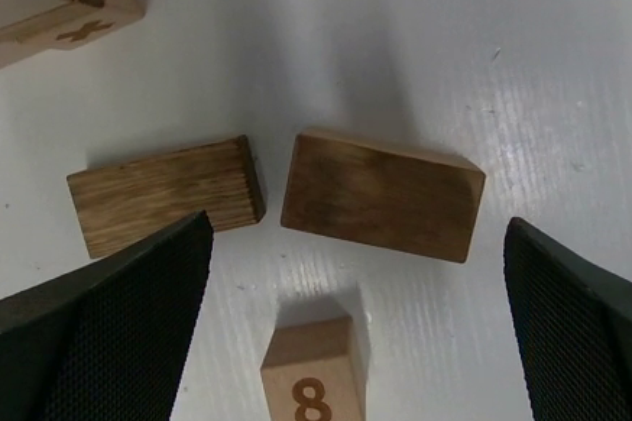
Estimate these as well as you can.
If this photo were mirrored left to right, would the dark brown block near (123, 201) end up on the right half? Yes
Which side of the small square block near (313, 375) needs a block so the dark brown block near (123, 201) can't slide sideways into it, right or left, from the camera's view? Left
